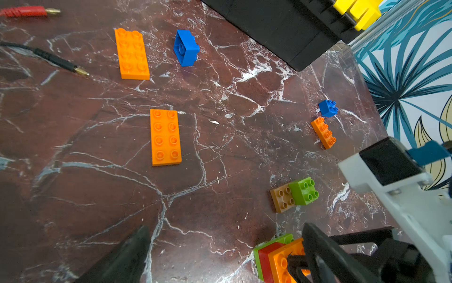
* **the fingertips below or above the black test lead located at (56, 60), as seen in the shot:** below
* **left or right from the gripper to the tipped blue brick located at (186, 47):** left
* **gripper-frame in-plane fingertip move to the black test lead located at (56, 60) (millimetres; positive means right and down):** (-178, -84)
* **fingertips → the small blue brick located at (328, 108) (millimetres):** 385
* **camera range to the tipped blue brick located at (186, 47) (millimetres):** 217
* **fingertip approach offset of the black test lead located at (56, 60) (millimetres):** 122
